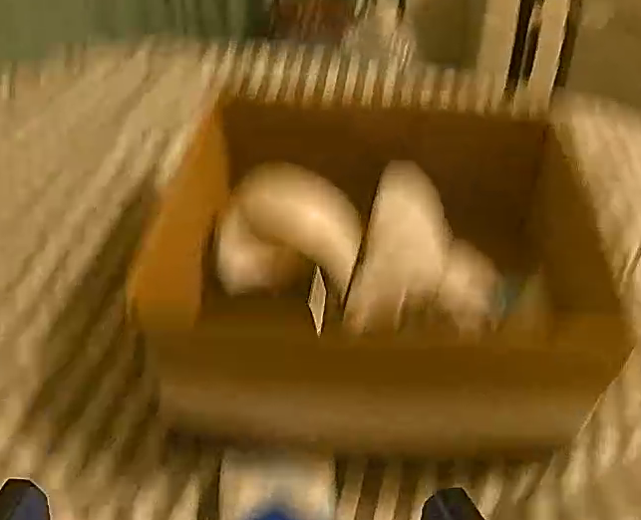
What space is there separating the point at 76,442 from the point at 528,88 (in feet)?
6.017

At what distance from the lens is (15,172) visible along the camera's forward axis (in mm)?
379

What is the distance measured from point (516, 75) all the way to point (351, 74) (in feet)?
4.654

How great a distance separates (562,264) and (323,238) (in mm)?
136

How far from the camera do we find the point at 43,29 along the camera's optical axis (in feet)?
4.304

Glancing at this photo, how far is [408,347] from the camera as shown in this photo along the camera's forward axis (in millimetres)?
231

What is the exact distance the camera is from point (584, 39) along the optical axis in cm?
171.0

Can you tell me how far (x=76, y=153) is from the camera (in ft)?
1.296

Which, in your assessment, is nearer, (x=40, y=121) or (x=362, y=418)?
(x=362, y=418)

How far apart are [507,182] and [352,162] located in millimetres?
103

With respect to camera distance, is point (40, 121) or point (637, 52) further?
point (637, 52)

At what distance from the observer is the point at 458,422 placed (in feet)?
0.869

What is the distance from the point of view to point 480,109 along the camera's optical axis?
1.180ft

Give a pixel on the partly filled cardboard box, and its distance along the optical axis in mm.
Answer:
(378, 359), 236 mm

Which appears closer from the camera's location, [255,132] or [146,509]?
[146,509]

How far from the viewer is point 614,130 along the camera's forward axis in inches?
20.62

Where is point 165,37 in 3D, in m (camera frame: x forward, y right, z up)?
(2.214, -0.567, 0.870)

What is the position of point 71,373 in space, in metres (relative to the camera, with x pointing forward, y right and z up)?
(0.307, -0.133, -0.059)
